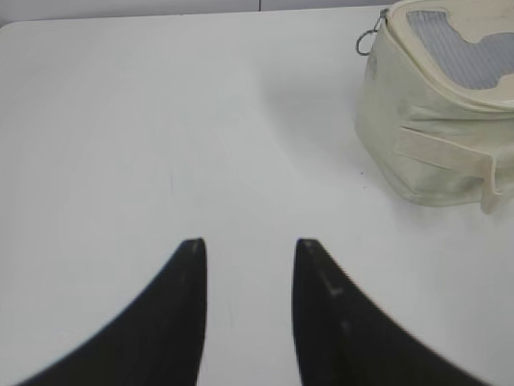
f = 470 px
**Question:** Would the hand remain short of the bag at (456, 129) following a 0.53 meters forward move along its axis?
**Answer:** No.

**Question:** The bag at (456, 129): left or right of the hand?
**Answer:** Confirmed: right.

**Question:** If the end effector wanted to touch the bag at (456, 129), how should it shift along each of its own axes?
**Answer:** Shift 0.149 meters to the right, 0.036 meters down and 0.219 meters forward.

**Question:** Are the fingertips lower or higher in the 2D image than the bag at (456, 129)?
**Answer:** The fingertips are lower in the 2D image.

